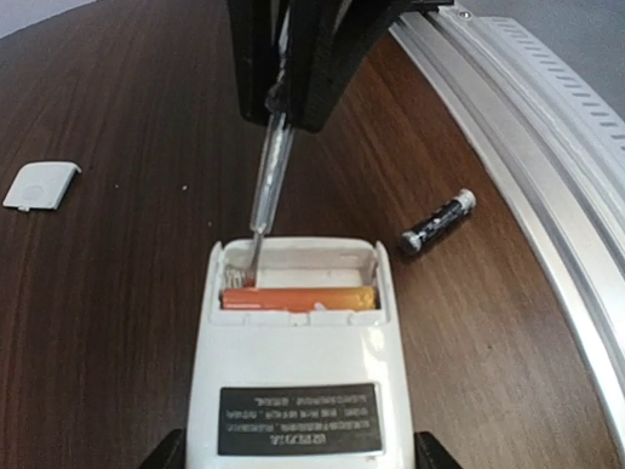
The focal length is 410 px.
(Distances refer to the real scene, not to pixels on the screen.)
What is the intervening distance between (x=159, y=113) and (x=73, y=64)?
171 millimetres

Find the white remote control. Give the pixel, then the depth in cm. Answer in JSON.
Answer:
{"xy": [299, 400], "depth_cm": 8.8}

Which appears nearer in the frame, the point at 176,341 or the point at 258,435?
the point at 258,435

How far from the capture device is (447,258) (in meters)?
0.164

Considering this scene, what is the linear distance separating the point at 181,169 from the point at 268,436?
162 millimetres

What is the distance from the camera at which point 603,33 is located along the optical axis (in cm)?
30.9

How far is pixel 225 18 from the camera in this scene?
339 millimetres

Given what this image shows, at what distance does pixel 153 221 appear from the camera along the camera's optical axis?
7.36 inches

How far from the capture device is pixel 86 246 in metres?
0.180

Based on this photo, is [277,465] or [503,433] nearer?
[277,465]

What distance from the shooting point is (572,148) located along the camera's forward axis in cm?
20.2

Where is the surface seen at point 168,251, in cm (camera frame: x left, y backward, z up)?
(6.4, -17.5, -0.8)

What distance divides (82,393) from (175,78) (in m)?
0.225

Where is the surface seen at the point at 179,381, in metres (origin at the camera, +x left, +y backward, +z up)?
(0.049, -0.138, -0.054)

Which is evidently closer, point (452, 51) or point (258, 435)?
point (258, 435)

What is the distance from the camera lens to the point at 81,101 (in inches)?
10.66

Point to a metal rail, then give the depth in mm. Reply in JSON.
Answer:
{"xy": [577, 183], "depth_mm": 186}

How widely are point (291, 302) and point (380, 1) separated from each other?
0.320 feet

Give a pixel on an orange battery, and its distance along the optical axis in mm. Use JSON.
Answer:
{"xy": [299, 298], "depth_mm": 110}

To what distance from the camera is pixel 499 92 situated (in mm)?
238
